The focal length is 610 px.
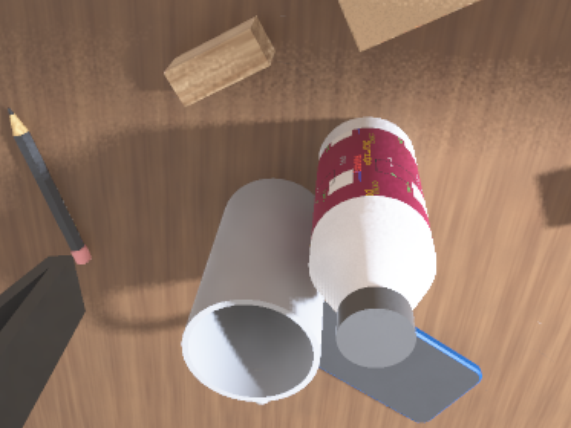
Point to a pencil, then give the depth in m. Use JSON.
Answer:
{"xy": [49, 190], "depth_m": 0.374}

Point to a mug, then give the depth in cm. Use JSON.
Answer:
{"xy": [265, 277], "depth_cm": 28.5}

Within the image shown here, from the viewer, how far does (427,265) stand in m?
0.26

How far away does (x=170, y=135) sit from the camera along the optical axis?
358 millimetres

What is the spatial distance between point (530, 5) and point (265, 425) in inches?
13.92

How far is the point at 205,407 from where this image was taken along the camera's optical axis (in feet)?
1.56

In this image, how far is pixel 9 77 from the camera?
0.35 m

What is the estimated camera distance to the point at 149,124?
1.167 feet

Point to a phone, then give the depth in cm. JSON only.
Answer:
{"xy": [406, 381], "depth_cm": 43.3}

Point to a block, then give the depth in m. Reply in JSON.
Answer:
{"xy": [221, 61], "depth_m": 0.307}

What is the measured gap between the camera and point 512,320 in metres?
0.41

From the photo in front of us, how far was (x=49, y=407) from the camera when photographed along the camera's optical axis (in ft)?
1.61

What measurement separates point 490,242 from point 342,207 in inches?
6.03

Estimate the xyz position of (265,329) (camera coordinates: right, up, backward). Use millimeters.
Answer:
(-11, -65, -345)

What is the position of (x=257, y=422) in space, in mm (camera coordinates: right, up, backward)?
(-21, -164, -481)

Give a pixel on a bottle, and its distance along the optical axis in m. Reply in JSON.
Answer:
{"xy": [371, 240], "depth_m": 0.246}

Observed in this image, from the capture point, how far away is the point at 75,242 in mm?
393
